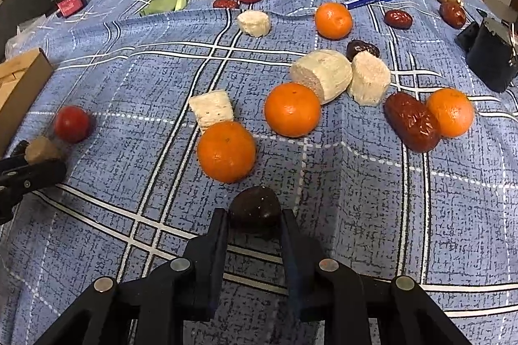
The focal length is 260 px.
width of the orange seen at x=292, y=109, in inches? Roughly 1.3 inches.
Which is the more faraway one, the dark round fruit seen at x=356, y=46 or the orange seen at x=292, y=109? The dark round fruit.
